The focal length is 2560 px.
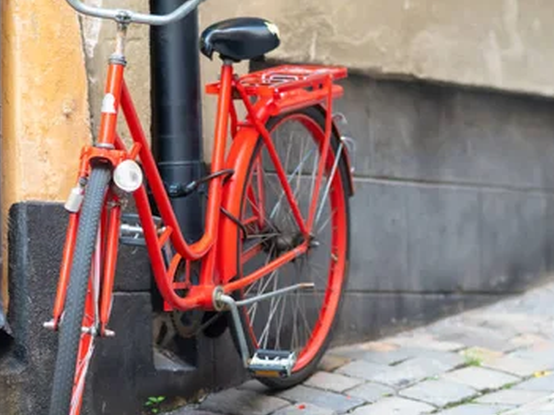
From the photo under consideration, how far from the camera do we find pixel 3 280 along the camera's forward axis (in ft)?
27.6

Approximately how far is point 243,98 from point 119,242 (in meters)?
1.42

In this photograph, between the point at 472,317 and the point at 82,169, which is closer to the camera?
the point at 82,169

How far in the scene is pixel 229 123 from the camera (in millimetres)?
9345

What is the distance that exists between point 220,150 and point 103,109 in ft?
4.65

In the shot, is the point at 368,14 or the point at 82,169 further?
the point at 368,14

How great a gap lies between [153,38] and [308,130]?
93 centimetres

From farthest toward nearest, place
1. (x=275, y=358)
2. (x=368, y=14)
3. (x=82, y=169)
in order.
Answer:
(x=368, y=14)
(x=275, y=358)
(x=82, y=169)

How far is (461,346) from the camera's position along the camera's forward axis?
11.2m

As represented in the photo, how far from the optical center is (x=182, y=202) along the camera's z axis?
9.35 meters

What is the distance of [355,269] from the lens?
37.2 feet

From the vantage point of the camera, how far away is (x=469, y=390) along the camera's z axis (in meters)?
10.00

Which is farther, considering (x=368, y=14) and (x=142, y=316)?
(x=368, y=14)

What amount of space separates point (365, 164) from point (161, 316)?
2.26 metres

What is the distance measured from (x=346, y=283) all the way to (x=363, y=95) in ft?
4.16

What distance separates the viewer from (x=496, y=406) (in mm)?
9516

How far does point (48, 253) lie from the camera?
27.9 feet

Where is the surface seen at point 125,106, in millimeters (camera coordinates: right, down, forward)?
(-474, -316, 8022)

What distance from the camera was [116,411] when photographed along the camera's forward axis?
8.97m

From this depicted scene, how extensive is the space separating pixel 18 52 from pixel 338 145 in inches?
84.4

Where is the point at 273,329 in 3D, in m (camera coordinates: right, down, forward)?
(-0.01, 0.49, 10.26)

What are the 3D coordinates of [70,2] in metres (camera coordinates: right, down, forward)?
(-0.61, -0.61, 7.58)

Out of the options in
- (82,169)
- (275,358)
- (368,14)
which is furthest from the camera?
(368,14)
